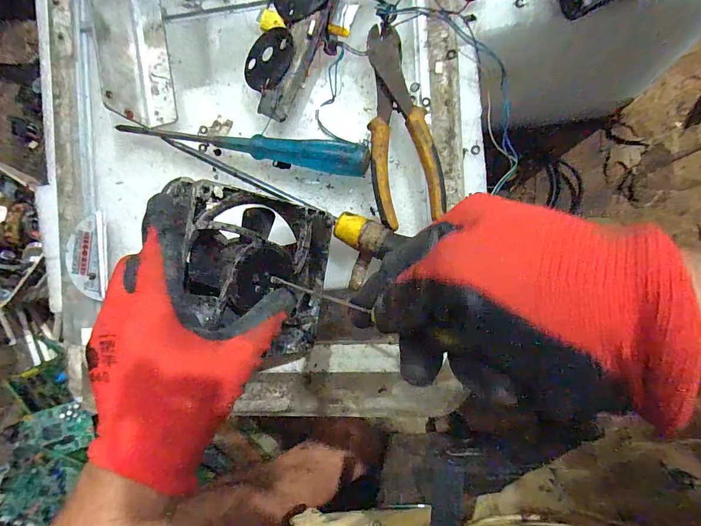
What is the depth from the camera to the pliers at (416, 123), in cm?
30.7
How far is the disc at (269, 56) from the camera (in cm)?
32.1
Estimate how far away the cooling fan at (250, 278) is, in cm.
26.9
